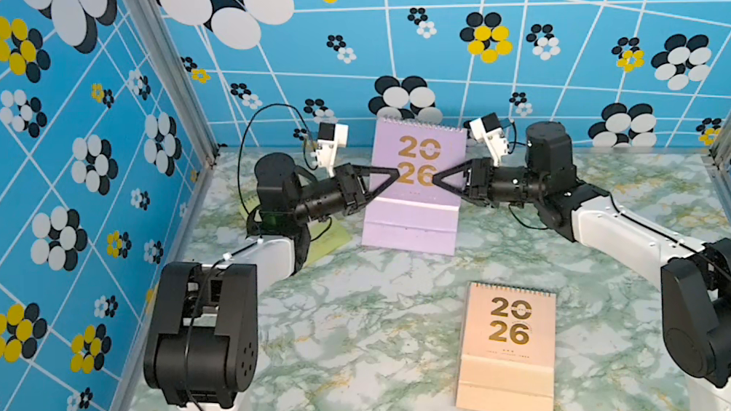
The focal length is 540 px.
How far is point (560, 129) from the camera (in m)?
0.77
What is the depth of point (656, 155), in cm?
123.0
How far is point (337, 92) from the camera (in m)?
1.15
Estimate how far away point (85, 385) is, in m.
0.85
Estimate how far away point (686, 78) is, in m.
1.12
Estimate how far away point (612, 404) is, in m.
0.87
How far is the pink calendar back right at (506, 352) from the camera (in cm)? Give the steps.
Endpoints: (459, 351), (554, 353)
Actual size ≈ 15.6 cm
Size in pixels = √((554 - 459)² + (353 - 351)²) = 95 px
Distance = focal length × actual size / size in pixels = 540 × 15.6 / 95 = 88.7 cm
